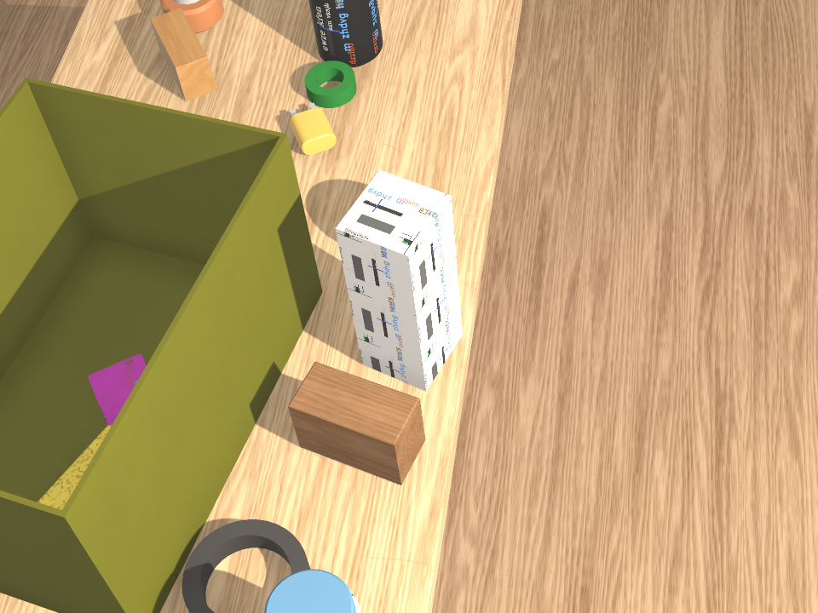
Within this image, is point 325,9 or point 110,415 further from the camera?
point 325,9

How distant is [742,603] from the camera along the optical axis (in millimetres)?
1758

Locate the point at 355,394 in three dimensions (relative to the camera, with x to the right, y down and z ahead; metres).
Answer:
(-0.046, 0.076, 1.089)

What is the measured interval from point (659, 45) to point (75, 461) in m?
1.667

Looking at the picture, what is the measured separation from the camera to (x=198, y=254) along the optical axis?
1.270 metres

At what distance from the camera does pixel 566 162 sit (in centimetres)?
228.3

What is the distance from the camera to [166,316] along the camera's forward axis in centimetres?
124.4

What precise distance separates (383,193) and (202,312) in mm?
180

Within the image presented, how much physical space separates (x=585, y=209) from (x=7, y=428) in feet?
4.163

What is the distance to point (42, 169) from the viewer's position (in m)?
1.196

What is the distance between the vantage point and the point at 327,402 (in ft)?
3.567

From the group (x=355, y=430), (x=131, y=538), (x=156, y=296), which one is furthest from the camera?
(x=156, y=296)

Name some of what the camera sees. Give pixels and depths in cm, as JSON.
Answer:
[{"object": "block", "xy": [358, 422], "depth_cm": 107.2}, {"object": "charger", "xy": [312, 130], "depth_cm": 135.4}]

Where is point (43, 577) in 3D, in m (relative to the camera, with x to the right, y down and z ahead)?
(-0.288, 0.214, 1.001)

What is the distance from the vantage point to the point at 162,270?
128.0cm

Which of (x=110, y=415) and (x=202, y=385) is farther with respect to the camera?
(x=110, y=415)

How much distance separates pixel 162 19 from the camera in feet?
4.734

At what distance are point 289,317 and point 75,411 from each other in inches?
8.61
